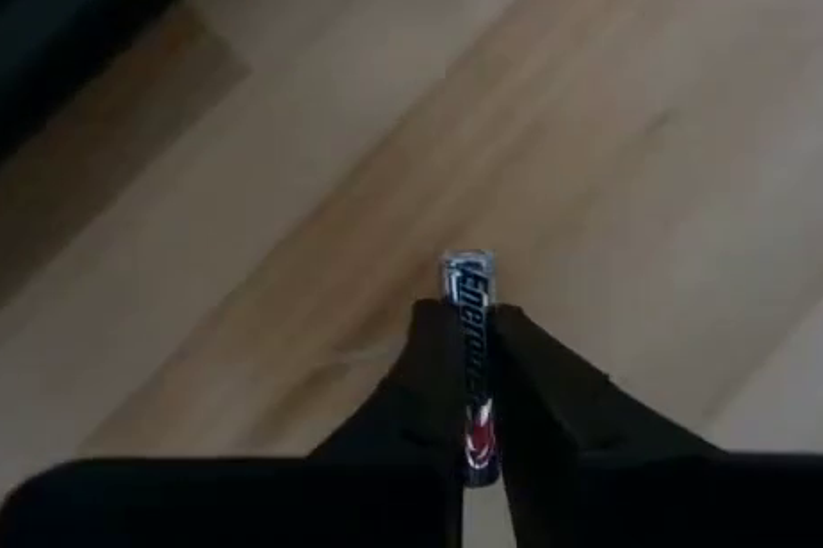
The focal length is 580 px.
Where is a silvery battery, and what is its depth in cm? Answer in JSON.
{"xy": [465, 265], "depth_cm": 9.2}
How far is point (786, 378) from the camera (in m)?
0.11
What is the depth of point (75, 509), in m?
0.04
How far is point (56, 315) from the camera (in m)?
0.08
